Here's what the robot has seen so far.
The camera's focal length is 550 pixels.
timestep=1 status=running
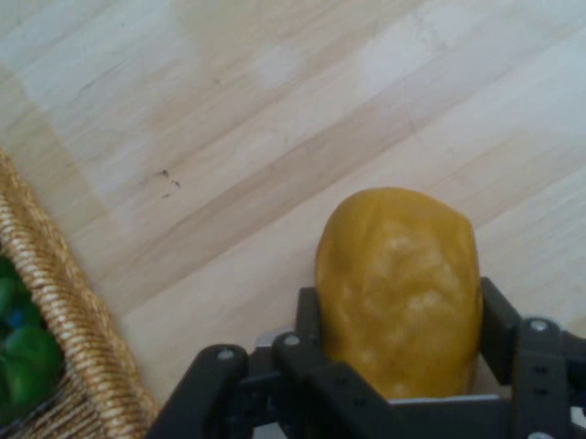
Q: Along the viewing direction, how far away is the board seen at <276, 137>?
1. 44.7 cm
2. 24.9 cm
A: 2
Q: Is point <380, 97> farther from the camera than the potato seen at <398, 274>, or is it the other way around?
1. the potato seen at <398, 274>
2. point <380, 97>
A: 2
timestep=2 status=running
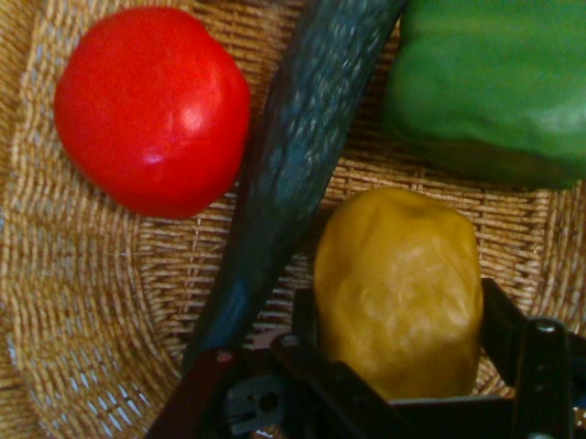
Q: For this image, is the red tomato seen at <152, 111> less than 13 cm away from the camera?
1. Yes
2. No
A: 2
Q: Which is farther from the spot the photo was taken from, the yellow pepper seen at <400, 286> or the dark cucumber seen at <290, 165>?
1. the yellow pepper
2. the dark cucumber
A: 2
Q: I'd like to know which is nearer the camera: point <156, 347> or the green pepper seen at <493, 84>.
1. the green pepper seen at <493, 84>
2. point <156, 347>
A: 1
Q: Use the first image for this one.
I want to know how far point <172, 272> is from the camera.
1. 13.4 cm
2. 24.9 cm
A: 2
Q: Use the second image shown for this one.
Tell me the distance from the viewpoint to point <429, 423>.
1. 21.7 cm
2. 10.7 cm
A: 2
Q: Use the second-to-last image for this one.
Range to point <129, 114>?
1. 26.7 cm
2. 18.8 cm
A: 1
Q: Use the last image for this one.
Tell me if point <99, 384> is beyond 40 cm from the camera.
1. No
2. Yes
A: 1
